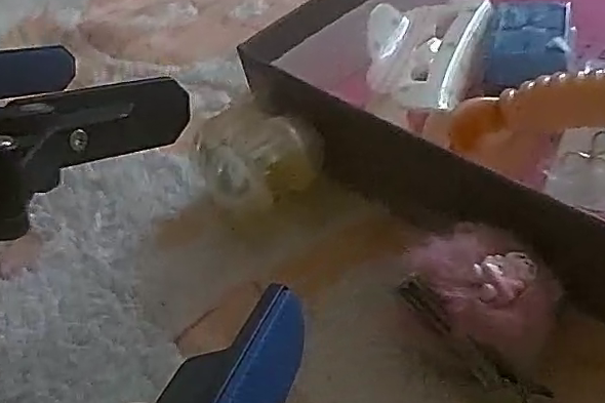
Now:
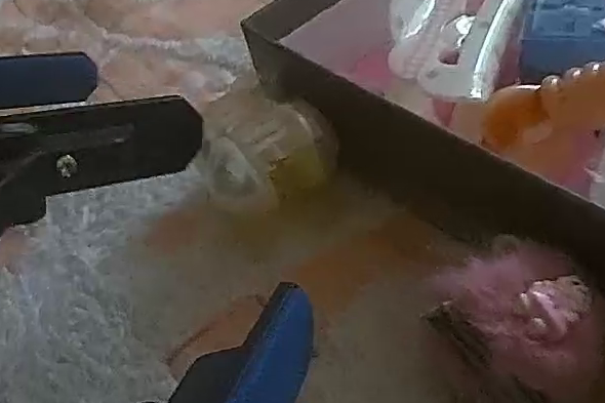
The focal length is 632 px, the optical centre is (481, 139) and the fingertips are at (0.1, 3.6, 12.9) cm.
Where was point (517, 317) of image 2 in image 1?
[472, 284]
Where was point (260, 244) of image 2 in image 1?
[258, 240]
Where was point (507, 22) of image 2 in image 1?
[472, 42]
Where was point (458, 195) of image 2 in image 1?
[429, 193]
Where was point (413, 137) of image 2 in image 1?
[390, 144]
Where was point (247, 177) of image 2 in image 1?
[245, 180]
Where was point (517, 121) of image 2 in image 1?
[480, 128]
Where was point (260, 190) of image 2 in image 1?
[257, 191]
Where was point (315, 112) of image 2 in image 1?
[304, 123]
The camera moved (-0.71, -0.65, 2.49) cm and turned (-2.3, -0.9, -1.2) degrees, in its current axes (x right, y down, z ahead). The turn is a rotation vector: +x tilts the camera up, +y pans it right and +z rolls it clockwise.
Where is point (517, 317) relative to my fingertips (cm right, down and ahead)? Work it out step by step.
Same point in image 1: (472, 284)
Lens distortion: small
Corrected for the turn = (472, 284) rotated by (2.3, 0.9, 1.2) degrees = (479, 257)
Shift in y = 257 − 317 = -60 px
Pixels from centre = 257 − 139 = 118 px
Depth = (focal length × move down − pixels from centre × move ahead) / shift = (632 × (-0.65) − 118 × 2.49) / (-60) = (-410.8 − 293.82) / (-60) = -704.62 / (-60) = 11.7 cm
Right of the camera = (x − centre x) × depth / focal length = (517 − 481) × 11.7 / 632 = 0.7 cm
Down from the camera = (y − centre y) × depth / focal length = (317 − 139) × 11.7 / 632 = 3.3 cm
From the fingertips = (right, down, depth) − fingertips = (0.7, 3.3, 11.7) − (0.1, 3.6, 12.9) = (0.6, -0.3, -1.2) cm
Between the fingers? yes
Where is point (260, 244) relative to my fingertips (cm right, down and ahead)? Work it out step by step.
Same point in image 1: (258, 240)
Lens distortion: noticeable, but triangulation still works here
Corrected for the turn = (258, 240) rotated by (2.3, 0.9, 1.2) degrees = (268, 209)
Shift in y = 209 − 244 = -35 px
Pixels from centre = 209 − 139 = 70 px
Depth = (focal length × move down − pixels from centre × move ahead) / shift = (632 × (-0.65) − 70 × 2.49) / (-35) = (-410.8 − 174.3) / (-35) = -585.1 / (-35) = 16.7 cm
Right of the camera ≈ -6.2 cm
Down from the camera ≈ 2.9 cm
From the fingertips = (right, down, depth) − fingertips = (-6.2, 2.9, 16.7) − (0.1, 3.6, 12.9) = (-6.3, -0.7, 3.8) cm
Between the fingers? no
